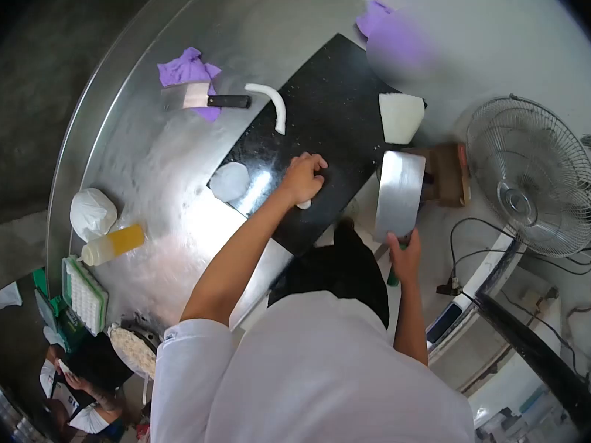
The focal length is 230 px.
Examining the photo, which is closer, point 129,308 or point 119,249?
point 119,249

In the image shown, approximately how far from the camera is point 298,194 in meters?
0.424

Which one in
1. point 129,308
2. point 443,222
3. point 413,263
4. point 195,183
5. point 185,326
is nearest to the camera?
point 185,326

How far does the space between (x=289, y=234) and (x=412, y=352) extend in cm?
40.8

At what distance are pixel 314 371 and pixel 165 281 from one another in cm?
63.8

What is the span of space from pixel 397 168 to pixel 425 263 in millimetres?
709

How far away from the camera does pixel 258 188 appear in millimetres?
550

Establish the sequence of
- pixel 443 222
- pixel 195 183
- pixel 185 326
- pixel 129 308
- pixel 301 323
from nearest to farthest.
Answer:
pixel 185 326 < pixel 301 323 < pixel 195 183 < pixel 129 308 < pixel 443 222

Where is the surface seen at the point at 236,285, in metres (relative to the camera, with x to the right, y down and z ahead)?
(-0.089, 0.095, 0.324)

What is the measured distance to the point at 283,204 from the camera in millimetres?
401

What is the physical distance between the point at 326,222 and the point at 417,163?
0.847ft

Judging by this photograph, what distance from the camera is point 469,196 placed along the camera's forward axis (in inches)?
30.42

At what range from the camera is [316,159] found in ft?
1.561

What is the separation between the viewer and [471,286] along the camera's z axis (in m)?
0.594

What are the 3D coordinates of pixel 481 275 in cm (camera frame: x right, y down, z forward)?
(65.3, 18.0, 58.1)

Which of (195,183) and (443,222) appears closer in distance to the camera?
(195,183)

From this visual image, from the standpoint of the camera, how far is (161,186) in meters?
0.583

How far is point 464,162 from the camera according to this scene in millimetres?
747

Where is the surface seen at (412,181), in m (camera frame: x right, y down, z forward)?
(0.240, -0.084, 0.419)

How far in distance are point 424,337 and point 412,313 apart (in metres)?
0.068

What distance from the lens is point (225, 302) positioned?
0.304 m

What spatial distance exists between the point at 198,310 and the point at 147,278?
53.8 centimetres
